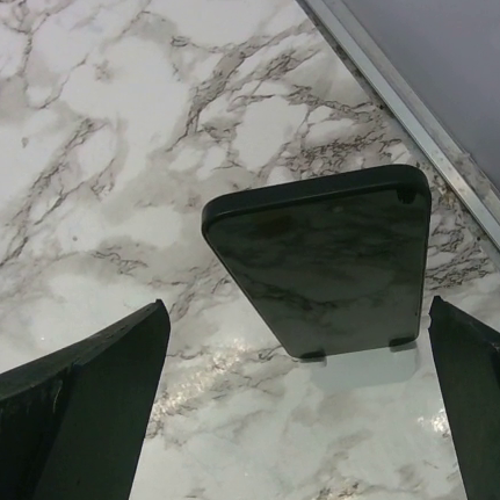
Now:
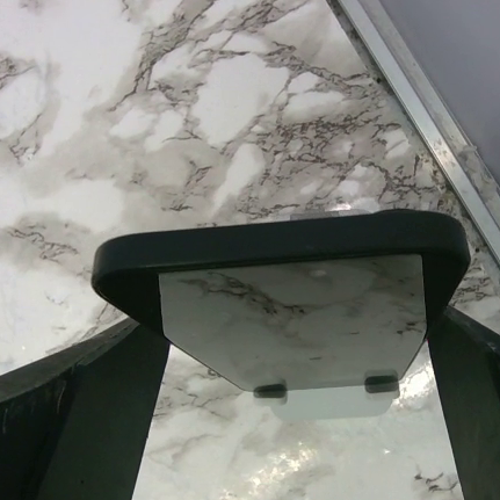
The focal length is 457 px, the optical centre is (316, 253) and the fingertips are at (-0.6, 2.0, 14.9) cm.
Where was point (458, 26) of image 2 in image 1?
[439, 58]
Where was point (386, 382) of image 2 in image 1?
[406, 342]
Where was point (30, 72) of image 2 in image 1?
[105, 128]
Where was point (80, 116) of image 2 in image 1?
[145, 157]
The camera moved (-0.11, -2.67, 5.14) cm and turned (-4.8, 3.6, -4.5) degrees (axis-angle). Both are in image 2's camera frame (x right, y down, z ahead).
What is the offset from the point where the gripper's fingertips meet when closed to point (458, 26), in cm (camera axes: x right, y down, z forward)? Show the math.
In image 1: (439, 58)
Lens distortion: small
With the camera's turn undone = (439, 58) rotated by (4.8, -3.6, 4.5) degrees = (430, 24)
Shift in x = 430 - 458 = -28 px
Pixels from centre = 430 - 316 = 114 px
Depth = (focal length * move right - pixels from centre * move ahead) / shift = (457 * (-0.11) - 114 * 5.14) / (-28) = (-50.27 - 585.96) / (-28) = -636.23 / (-28) = 22.7 cm
Right of the camera ~ 7.2 cm
Down from the camera ~ -11.4 cm
From the fingertips = (right, down, depth) - fingertips = (7.2, -11.4, 22.7) - (-0.6, 2.0, 14.9) = (7.8, -13.4, 7.8) cm
Between the fingers? no
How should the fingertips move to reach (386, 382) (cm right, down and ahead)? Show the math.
In image 1: (406, 342)
Lens distortion: small
With the camera's turn undone = (406, 342) rotated by (4.8, -3.6, 4.5) degrees = (370, 308)
Shift in y = 308 - 382 = -74 px
Pixels from centre = 308 - 253 = 55 px
Depth = (focal length * move down - pixels from centre * move ahead) / shift = (457 * (-2.67) - 55 * 5.14) / (-74) = (-1220.19 - 282.7) / (-74) = -1502.89 / (-74) = 20.3 cm
Right of the camera = (x - centre x) * depth / focal length = (386 - 316) * 20.3 / 457 = 3.1 cm
Down from the camera = (y - centre y) * depth / focal length = (382 - 253) * 20.3 / 457 = 5.7 cm
From the fingertips = (right, down, depth) - fingertips = (3.1, 5.7, 20.3) - (-0.6, 2.0, 14.9) = (3.7, 3.7, 5.4) cm
Between the fingers? no
